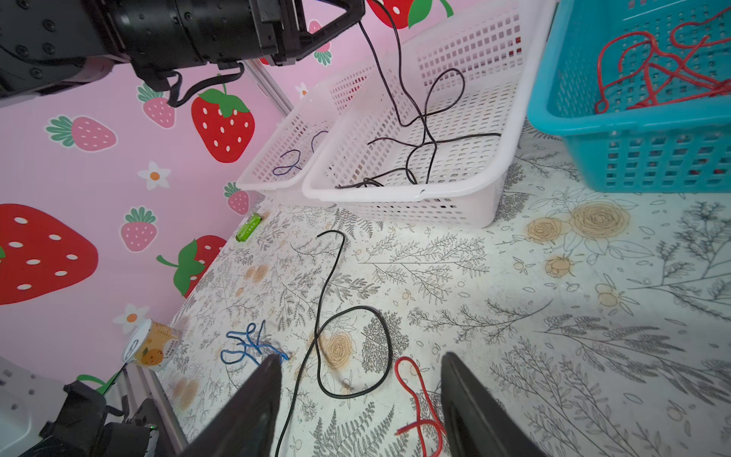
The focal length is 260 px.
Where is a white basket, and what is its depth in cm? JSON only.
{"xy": [491, 42], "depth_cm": 39.4}
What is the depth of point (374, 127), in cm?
44.2
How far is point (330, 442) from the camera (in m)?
0.246
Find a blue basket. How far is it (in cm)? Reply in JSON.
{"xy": [656, 148], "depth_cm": 17.2}
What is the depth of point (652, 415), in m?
0.154
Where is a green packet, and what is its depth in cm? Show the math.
Pixel: (242, 235)
Edge pixels: (238, 240), (258, 214)
Span in the image = sqrt((258 - 238)**2 + (240 - 214)**2) = 33 px
True span ~ 7.6 cm
Depth = focal length * true span / span in the image = 260 * 7.6 / 33 = 59.9 cm
